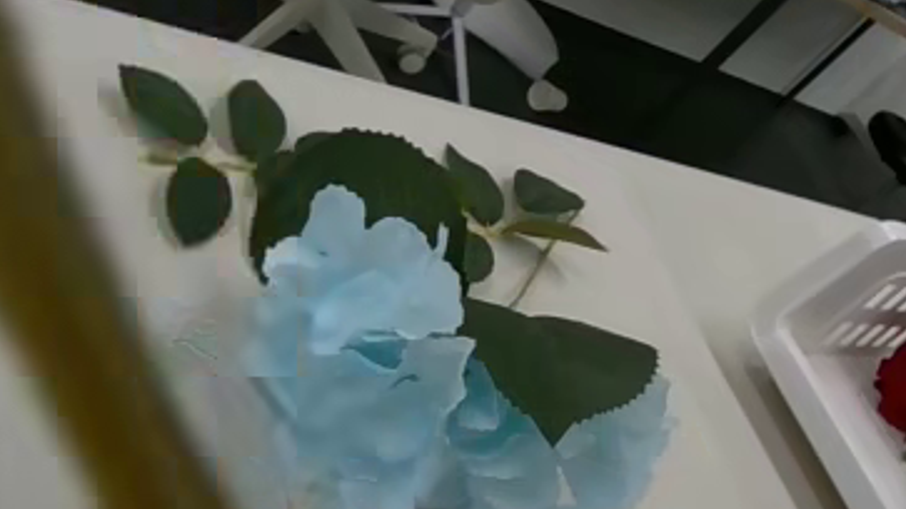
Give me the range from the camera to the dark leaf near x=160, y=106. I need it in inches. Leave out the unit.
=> 16.6
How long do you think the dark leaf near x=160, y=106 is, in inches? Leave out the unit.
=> 1.8
